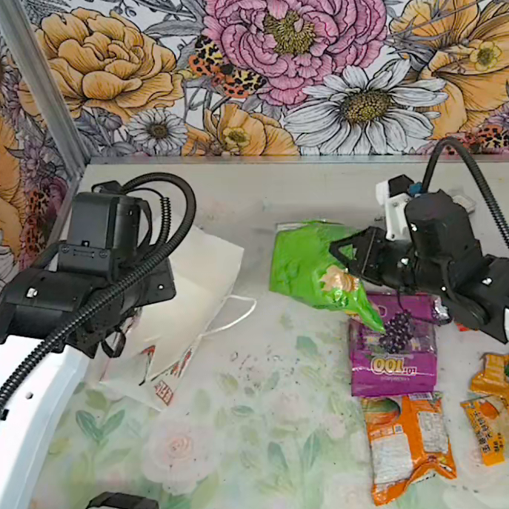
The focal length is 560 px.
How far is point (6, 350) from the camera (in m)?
0.443
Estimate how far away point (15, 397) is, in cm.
42.4
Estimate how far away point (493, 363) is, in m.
0.923
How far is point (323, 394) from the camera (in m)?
0.899
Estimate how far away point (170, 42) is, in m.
1.034
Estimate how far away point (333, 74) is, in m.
1.104
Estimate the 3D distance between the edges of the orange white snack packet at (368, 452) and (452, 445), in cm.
12.8
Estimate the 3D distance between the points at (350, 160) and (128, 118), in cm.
48.4
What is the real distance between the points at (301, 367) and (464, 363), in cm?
27.1
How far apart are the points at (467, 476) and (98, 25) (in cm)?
96.9
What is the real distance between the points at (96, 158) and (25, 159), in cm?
20.6
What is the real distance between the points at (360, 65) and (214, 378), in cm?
63.2
